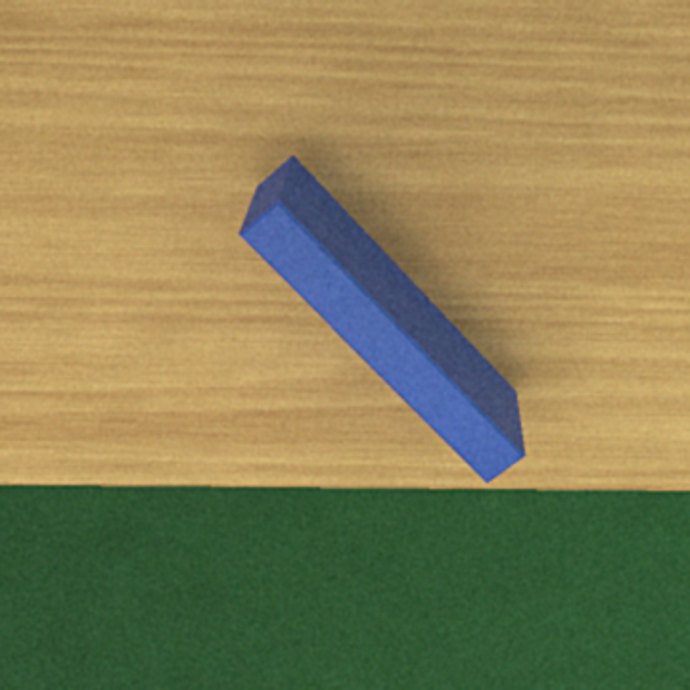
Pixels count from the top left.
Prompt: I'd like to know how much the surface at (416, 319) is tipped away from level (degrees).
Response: 90

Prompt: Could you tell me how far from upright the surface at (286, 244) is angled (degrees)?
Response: 90

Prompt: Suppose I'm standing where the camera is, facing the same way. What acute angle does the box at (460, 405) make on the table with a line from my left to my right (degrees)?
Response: 47

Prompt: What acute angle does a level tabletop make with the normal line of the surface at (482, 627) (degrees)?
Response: 0

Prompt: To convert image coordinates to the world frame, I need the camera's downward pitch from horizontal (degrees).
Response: 64

